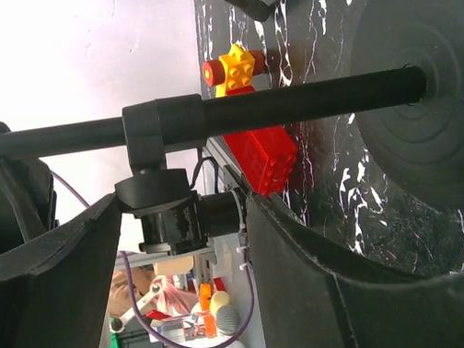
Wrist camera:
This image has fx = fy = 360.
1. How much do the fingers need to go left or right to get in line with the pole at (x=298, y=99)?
Close to 4.5 centimeters to the right.
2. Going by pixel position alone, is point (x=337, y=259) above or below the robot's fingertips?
In the picture, point (x=337, y=259) is below the robot's fingertips.
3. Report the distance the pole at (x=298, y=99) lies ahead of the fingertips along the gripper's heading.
Still 2.7 centimeters.
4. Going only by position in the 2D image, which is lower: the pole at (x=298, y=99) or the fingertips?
In the 2D image, the fingertips appear lower than the pole at (x=298, y=99).
